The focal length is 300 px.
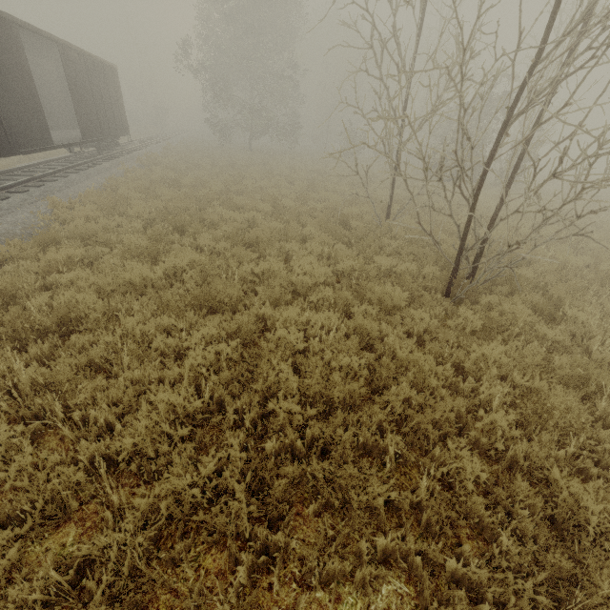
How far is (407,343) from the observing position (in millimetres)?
4953

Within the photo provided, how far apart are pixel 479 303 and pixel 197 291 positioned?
18.6 ft

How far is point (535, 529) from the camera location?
2758mm

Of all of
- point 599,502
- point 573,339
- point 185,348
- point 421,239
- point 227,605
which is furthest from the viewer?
point 421,239

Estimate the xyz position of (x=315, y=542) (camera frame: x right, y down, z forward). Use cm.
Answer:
(10, 215, 276)

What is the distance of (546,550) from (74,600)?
3.97m

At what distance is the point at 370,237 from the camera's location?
27.5 feet

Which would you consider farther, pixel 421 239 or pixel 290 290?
pixel 421 239

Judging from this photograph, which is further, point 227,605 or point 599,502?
point 599,502

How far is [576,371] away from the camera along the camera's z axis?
13.9 feet

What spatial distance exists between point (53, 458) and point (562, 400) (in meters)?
5.45

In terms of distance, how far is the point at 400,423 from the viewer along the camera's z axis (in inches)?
152

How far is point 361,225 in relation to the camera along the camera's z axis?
29.6 feet

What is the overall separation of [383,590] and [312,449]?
1.36m

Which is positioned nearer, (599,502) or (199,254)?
(599,502)

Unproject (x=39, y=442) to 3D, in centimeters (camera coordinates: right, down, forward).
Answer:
(-296, 154, 340)

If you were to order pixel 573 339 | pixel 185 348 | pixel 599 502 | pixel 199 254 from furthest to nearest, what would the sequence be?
pixel 199 254
pixel 573 339
pixel 185 348
pixel 599 502

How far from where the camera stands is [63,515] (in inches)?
108

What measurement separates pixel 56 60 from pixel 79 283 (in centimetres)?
2101

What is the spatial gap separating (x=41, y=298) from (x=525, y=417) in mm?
7539

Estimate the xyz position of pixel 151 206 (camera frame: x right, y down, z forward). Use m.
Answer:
(-5.52, -3.54, 10.95)

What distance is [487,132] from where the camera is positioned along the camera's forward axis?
20688mm

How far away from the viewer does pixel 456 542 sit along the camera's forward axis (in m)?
2.84
